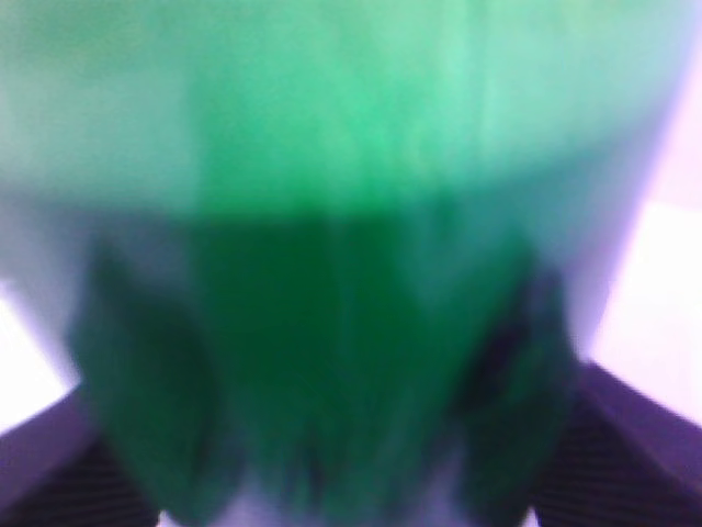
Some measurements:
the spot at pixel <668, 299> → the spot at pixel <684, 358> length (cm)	2.2
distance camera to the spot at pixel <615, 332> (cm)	14.9
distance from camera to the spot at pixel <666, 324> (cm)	15.0
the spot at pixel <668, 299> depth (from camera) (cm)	15.7
